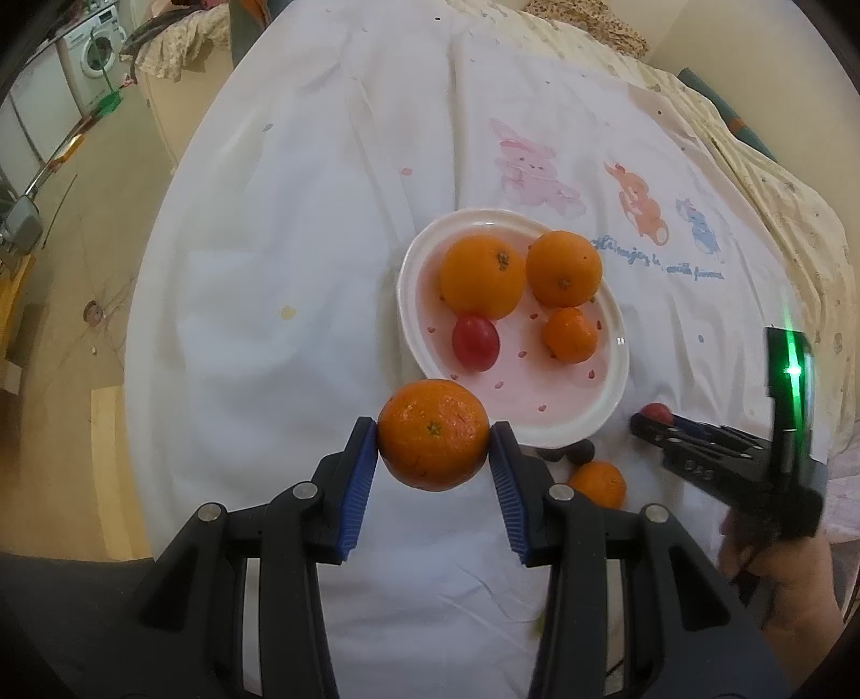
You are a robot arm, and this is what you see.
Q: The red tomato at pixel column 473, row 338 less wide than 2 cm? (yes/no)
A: no
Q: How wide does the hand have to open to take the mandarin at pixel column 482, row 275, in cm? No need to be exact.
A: about 6 cm
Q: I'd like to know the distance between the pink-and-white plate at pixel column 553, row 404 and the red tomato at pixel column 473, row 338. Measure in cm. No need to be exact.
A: about 8 cm
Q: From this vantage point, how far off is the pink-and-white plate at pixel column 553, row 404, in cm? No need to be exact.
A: about 23 cm
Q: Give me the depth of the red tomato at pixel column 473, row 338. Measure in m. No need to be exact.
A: about 0.21 m
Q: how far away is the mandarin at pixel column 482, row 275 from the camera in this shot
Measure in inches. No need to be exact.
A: about 8 in
